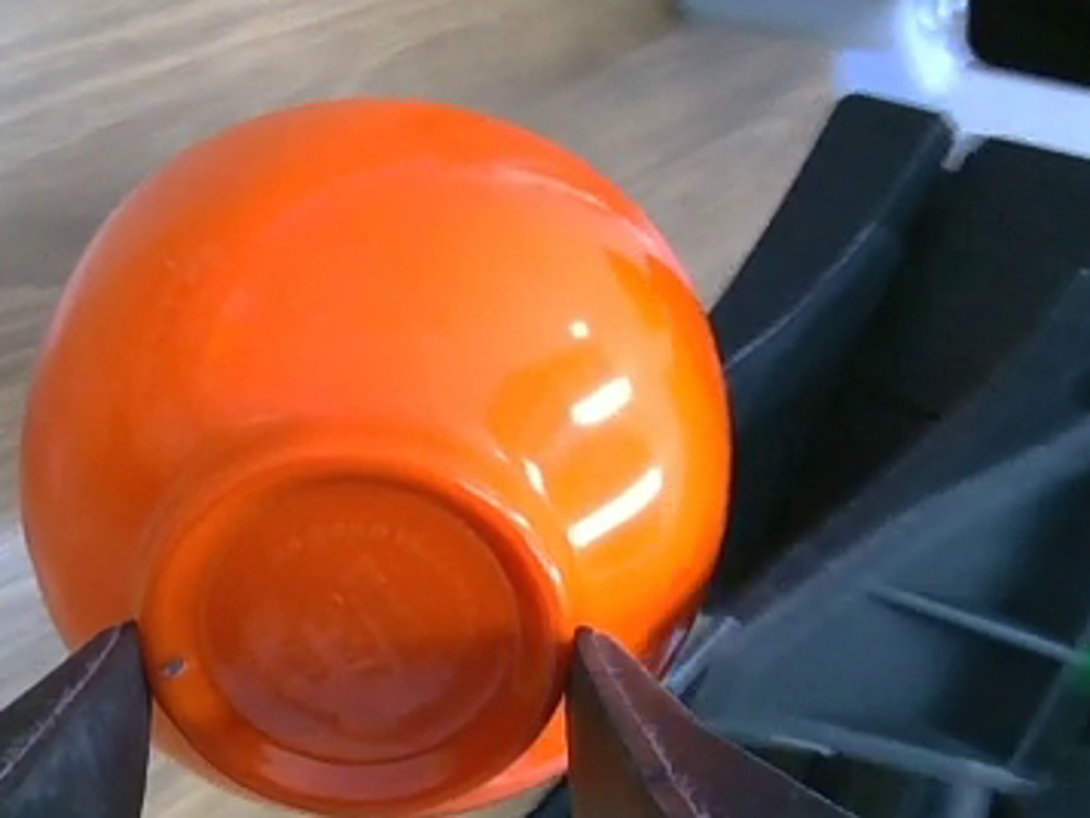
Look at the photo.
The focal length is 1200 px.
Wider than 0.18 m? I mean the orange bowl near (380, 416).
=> no
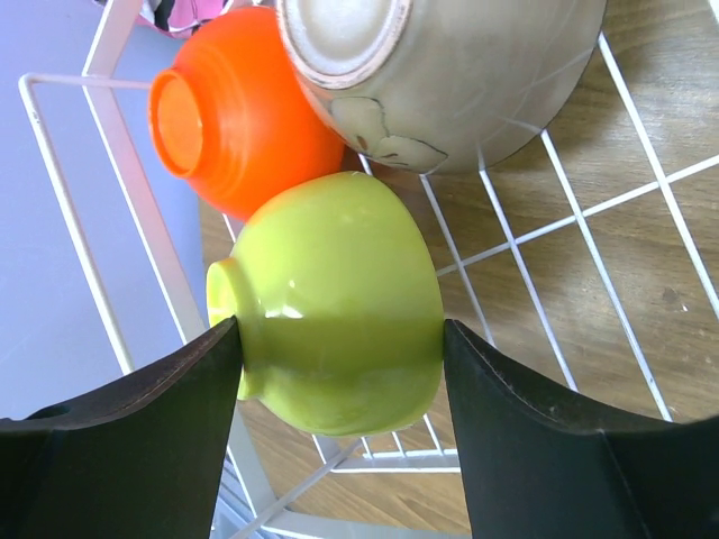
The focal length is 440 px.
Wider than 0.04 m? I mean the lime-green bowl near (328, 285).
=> yes
